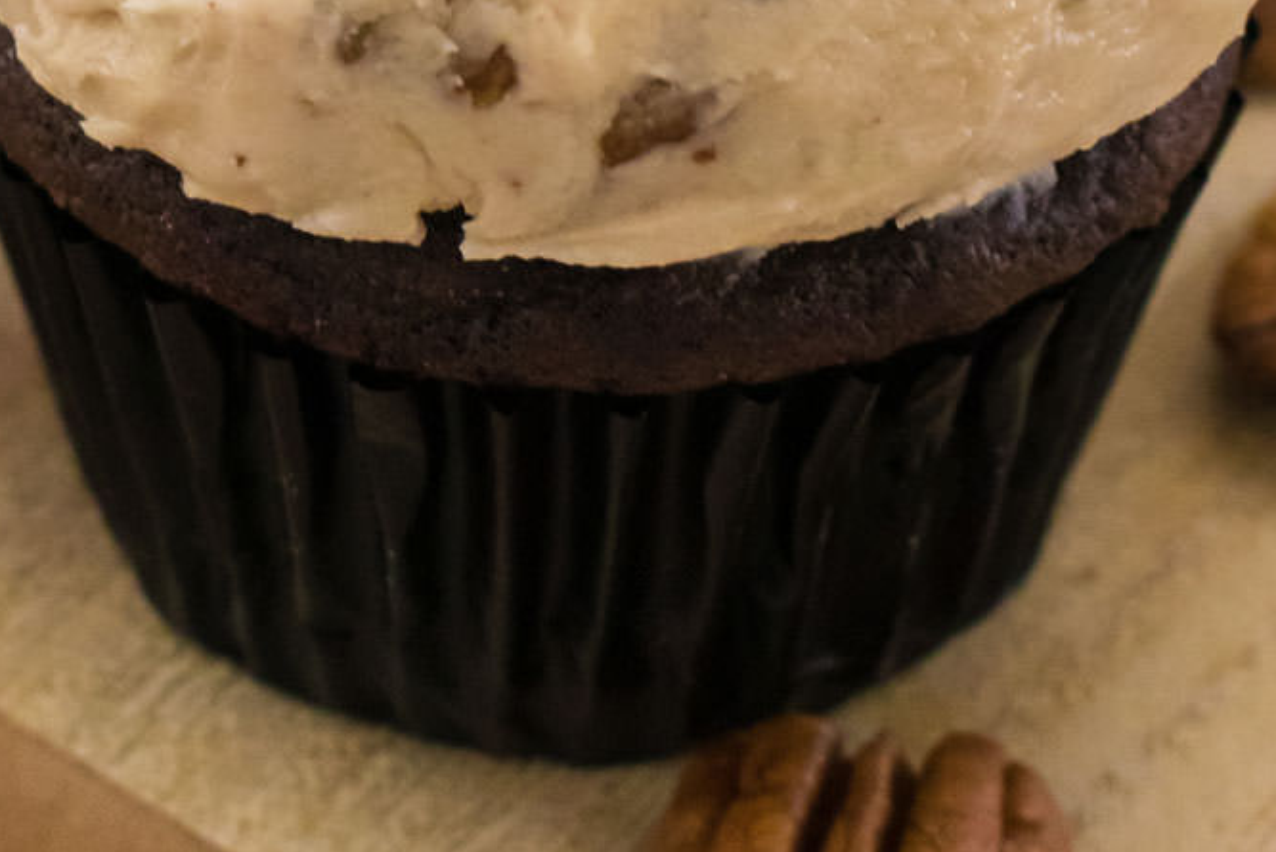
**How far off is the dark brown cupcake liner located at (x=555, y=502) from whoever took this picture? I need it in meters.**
Approximately 0.271 m.

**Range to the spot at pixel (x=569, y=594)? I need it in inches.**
Approximately 10.9 in.

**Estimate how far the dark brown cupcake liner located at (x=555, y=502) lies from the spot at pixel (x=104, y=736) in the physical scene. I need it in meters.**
Around 0.033 m, point to point.

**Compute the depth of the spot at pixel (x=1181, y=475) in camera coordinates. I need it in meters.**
Approximately 0.304 m.

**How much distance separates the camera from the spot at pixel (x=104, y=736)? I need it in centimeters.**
The camera is 28.7 cm from the spot at pixel (x=104, y=736).

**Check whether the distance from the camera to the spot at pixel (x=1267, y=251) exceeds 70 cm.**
no

